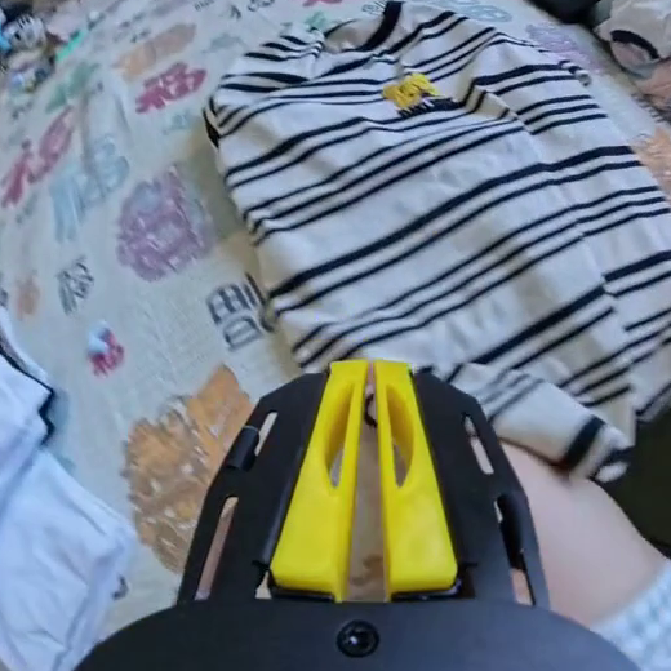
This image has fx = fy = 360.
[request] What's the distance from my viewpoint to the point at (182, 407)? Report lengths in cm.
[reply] approx. 35.8 cm
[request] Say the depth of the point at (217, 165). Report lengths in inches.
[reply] approx. 17.1 in
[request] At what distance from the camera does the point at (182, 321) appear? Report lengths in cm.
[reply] approx. 38.2 cm
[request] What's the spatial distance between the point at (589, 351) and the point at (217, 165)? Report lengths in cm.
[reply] approx. 48.9 cm
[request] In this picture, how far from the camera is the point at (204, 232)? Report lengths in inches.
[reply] approx. 16.1 in
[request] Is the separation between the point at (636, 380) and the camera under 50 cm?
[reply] yes
